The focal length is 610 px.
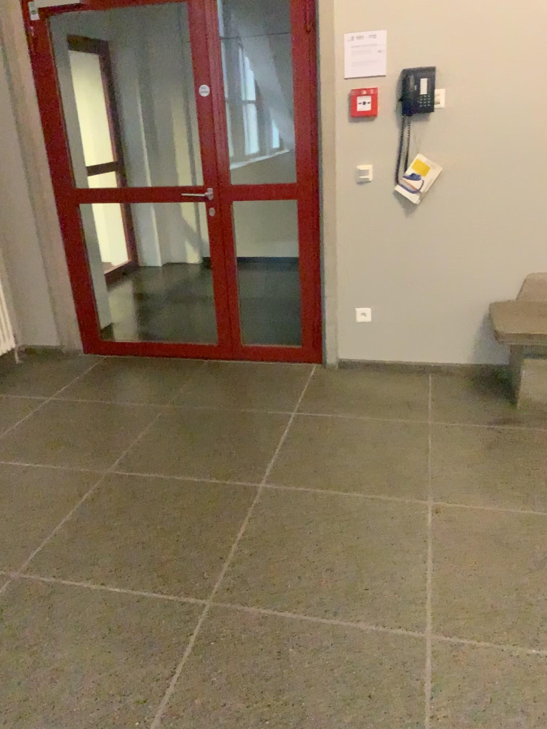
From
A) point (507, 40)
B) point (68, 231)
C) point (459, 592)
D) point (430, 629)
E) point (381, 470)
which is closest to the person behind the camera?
point (430, 629)

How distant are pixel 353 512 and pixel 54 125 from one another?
2.89m

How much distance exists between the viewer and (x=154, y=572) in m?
2.10

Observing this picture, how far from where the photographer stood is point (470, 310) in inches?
134

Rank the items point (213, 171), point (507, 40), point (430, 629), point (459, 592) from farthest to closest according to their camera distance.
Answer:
1. point (213, 171)
2. point (507, 40)
3. point (459, 592)
4. point (430, 629)

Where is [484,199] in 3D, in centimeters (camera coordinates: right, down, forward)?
(111, -82, 317)

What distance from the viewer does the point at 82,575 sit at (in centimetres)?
211

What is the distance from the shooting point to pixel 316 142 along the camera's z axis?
131 inches

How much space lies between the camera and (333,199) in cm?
338

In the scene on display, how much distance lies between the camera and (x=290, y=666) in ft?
5.64

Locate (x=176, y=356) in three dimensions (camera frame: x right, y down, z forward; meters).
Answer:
(-0.64, 0.00, 4.04)

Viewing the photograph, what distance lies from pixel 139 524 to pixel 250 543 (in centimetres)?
46

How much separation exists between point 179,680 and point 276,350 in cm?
242

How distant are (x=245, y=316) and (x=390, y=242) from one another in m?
1.13

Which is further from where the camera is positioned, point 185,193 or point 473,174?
point 185,193

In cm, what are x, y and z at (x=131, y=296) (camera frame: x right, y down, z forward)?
(-115, -49, 493)

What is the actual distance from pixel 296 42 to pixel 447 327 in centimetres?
175

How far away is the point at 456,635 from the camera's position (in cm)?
179

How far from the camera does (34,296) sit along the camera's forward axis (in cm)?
409

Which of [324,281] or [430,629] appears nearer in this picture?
[430,629]

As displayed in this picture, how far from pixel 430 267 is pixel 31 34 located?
104 inches

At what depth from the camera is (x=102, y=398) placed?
349 cm

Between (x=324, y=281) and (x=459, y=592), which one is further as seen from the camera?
(x=324, y=281)
